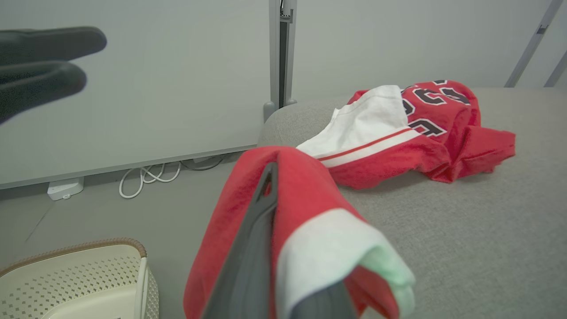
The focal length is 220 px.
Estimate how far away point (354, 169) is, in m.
0.227
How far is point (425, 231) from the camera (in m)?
0.198
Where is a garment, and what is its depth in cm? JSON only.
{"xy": [410, 129], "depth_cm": 23.3}
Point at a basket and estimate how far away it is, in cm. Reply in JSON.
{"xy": [87, 280], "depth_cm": 42.9}
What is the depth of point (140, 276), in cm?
34.1
